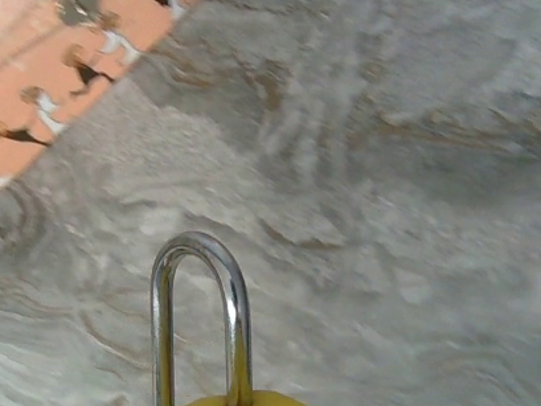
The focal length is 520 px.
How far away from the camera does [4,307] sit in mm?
272

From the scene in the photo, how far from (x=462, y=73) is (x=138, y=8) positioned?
16.6 centimetres

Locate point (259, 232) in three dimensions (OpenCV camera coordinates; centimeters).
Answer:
(-0.5, 1.3, 23.7)

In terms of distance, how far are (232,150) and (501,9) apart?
0.135 meters

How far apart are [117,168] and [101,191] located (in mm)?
15

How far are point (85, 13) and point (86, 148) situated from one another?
7.3 cm

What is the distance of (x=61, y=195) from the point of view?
286 millimetres

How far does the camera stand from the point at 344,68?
252 mm

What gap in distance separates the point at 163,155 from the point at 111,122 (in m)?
0.045

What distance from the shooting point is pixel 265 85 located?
0.264 metres

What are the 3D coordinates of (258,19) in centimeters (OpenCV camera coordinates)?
(-0.7, -9.8, 28.0)

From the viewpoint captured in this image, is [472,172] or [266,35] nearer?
[472,172]

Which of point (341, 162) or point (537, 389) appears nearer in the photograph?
point (537, 389)

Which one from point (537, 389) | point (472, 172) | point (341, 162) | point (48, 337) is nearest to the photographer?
point (537, 389)

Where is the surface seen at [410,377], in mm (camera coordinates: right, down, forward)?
(53, 66, 196)

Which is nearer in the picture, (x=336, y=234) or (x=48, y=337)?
(x=336, y=234)

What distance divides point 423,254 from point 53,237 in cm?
19.3

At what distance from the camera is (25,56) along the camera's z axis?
0.253m

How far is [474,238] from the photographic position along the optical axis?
206 mm

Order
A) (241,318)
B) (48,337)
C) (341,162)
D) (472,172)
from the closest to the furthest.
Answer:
(241,318)
(472,172)
(341,162)
(48,337)

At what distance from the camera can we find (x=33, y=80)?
0.870 feet

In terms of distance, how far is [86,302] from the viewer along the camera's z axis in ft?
0.839

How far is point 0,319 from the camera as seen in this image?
27.1 cm
